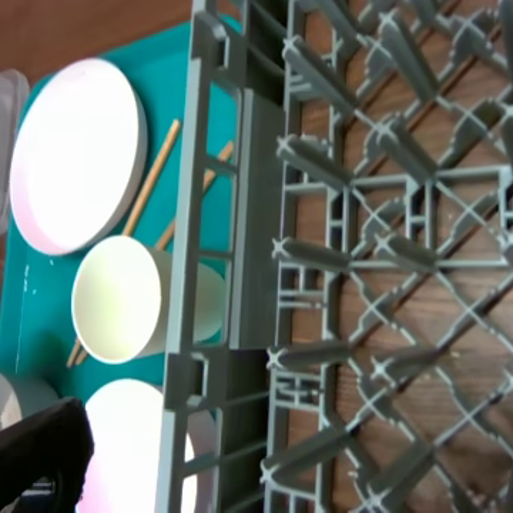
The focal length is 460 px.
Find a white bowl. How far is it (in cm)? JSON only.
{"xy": [77, 166], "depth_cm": 45.1}
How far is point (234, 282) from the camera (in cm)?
27.5
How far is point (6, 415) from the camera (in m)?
0.43
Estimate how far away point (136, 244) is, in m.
0.28
